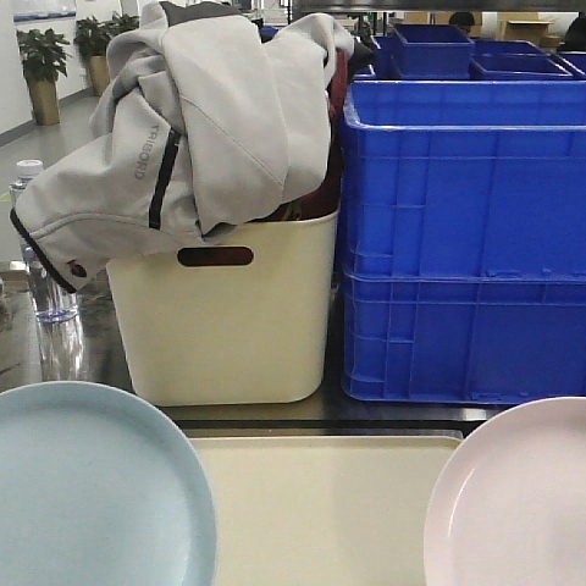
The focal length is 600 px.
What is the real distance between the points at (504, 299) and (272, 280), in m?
0.25
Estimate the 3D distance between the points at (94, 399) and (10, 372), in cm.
48.1
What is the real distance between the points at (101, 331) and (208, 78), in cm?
49.0
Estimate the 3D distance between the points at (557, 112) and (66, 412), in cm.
77.3
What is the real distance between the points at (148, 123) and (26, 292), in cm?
61.9
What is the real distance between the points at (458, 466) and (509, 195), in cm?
32.3
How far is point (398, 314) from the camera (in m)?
0.66
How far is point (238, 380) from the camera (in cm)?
67.9
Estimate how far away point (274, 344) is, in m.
0.66
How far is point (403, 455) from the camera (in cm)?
62.9
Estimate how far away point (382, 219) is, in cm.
61.5
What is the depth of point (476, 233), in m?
0.62
